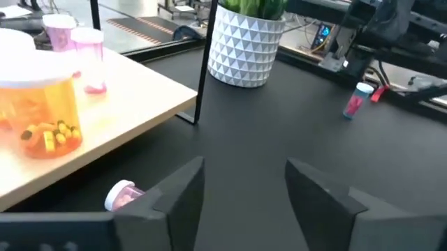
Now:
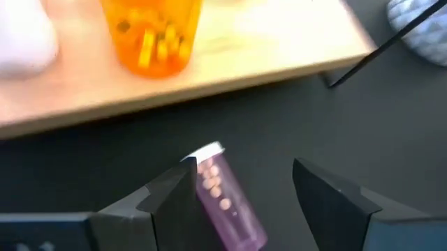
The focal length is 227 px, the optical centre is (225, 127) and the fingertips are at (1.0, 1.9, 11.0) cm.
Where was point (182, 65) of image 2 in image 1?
[79, 141]
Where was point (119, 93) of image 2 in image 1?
[40, 171]
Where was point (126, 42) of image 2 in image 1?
[32, 144]
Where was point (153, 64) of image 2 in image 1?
[57, 147]
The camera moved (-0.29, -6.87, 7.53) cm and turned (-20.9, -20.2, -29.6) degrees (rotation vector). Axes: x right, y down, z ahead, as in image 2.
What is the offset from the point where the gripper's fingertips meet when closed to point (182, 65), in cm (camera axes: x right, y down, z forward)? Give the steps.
In image 1: (79, 141)
Lens distortion: small
Corrected for the turn = (79, 141) rotated by (20.9, 20.2, 29.6) degrees = (196, 10)
Shift in y = 10 − 65 = -55 px
Pixels from centre = 10 − 127 = -117 px
Depth = (focal length × move down − pixels from centre × move ahead) / shift = (227 × (-6.87) − (-117) × 7.53) / (-55) = (-1559.49 − (-881.01)) / (-55) = -678.48 / (-55) = 12.3 cm
Right of the camera = (x − centre x) × depth / focal length = (182 − 225) × 12.3 / 227 = -2.3 cm
Down from the camera = (y − centre y) × depth / focal length = (65 − 127) × 12.3 / 227 = -3.4 cm
Offset = (right, down, depth) − fingertips = (-2.3, -3.4, 12.3) − (1.0, 1.9, 11.0) = (-3.3, -5.3, 1.3) cm
Is that point where the fingertips would close? no
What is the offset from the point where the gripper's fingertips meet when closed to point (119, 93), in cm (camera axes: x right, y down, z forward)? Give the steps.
In image 1: (40, 171)
Lens distortion: small
Corrected for the turn = (40, 171) rotated by (20.9, 20.2, 29.6) degrees = (160, 23)
Shift in y = 23 − 93 = -70 px
Pixels from centre = 23 − 127 = -104 px
Depth = (focal length × move down − pixels from centre × move ahead) / shift = (227 × (-6.87) − (-104) × 7.53) / (-70) = (-1559.49 − (-783.12)) / (-70) = -776.37 / (-70) = 11.1 cm
Right of the camera = (x − centre x) × depth / focal length = (119 − 225) × 11.1 / 227 = -5.2 cm
Down from the camera = (y − centre y) × depth / focal length = (93 − 127) × 11.1 / 227 = -1.7 cm
Offset = (right, down, depth) − fingertips = (-5.2, -1.7, 11.1) − (1.0, 1.9, 11.0) = (-6.2, -3.6, 0.1) cm
Is that point where the fingertips would close? no
